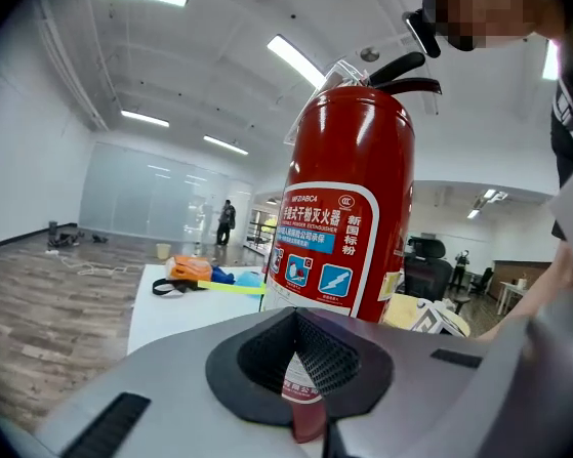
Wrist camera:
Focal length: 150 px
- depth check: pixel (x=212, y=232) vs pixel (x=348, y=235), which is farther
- Pixel (x=212, y=232)
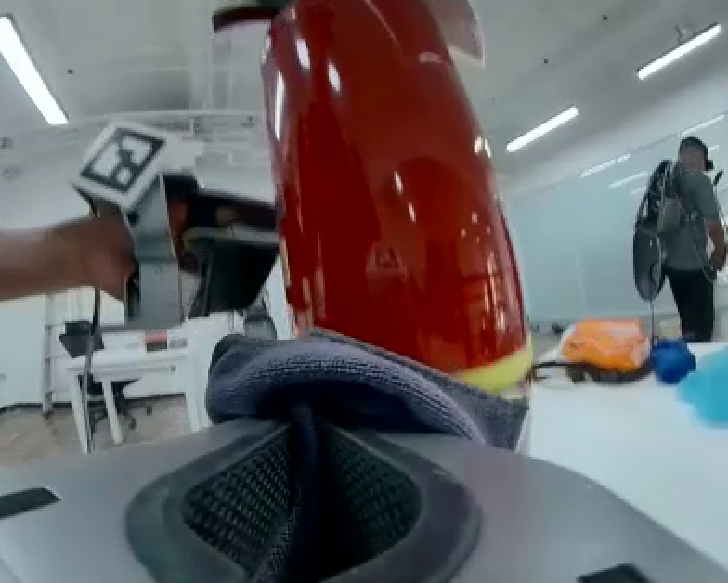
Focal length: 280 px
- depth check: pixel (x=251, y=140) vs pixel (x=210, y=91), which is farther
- Pixel (x=251, y=140)
